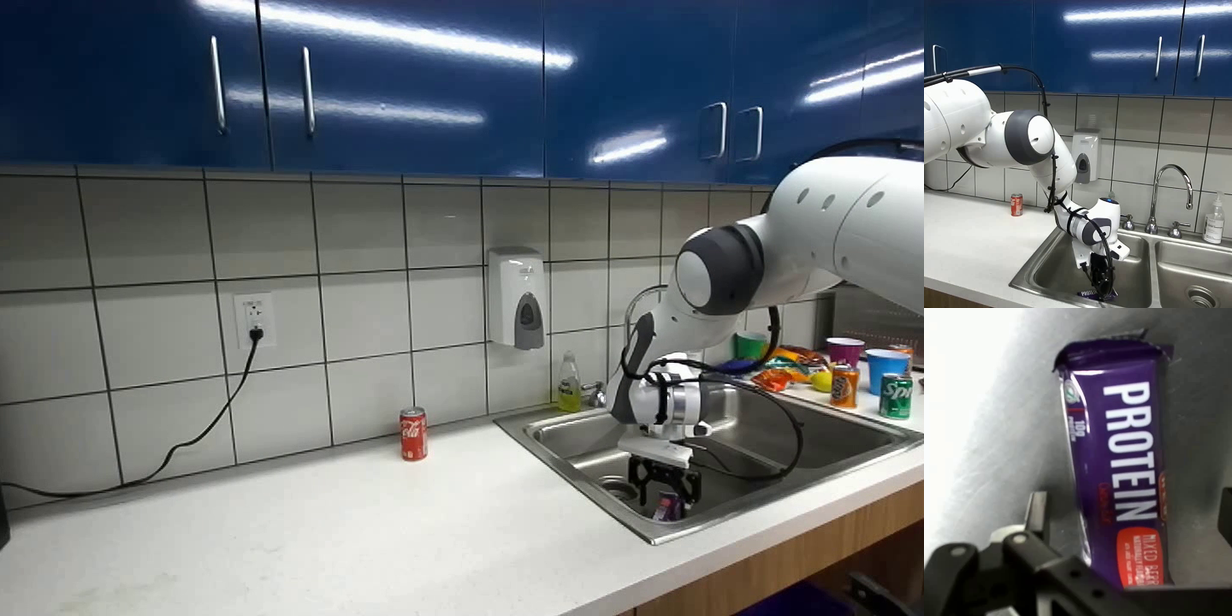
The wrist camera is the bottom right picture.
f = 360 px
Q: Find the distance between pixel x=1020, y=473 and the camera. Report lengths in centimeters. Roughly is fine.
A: 16 centimeters
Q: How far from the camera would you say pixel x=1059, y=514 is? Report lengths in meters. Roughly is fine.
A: 0.17 meters
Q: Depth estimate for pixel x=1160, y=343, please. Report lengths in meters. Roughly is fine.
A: 0.15 meters
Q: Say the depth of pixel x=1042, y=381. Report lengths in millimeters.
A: 153 millimeters
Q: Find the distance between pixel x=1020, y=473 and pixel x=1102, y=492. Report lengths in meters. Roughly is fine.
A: 0.04 meters
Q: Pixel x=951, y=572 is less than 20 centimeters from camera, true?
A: Yes
